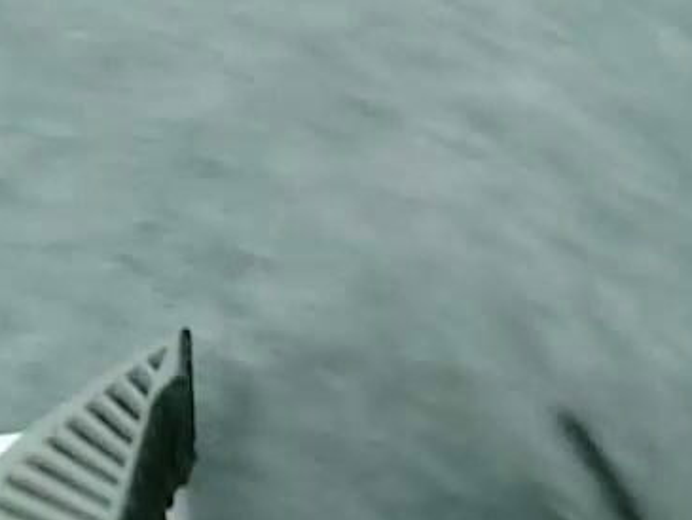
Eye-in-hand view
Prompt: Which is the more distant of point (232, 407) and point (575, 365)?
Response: Point (575, 365).

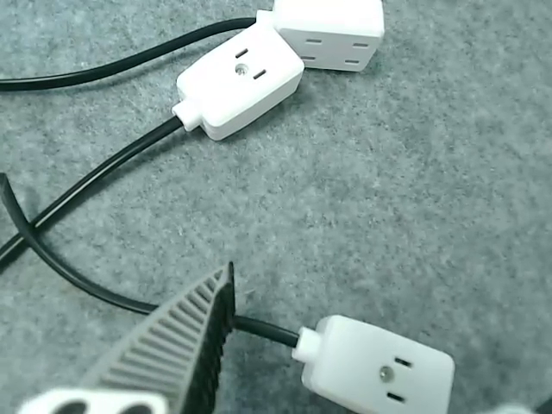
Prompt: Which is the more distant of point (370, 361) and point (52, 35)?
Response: Point (52, 35).

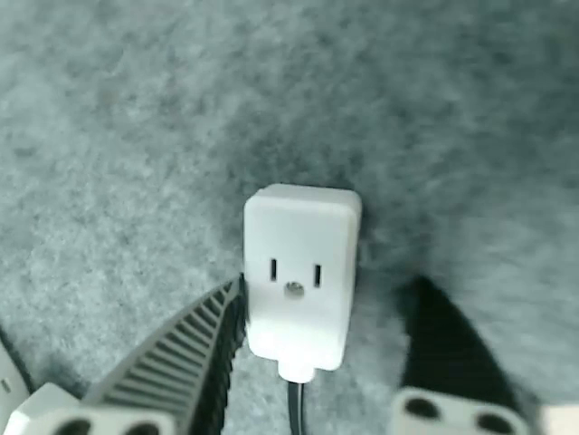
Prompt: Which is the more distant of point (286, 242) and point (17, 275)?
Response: Point (17, 275).

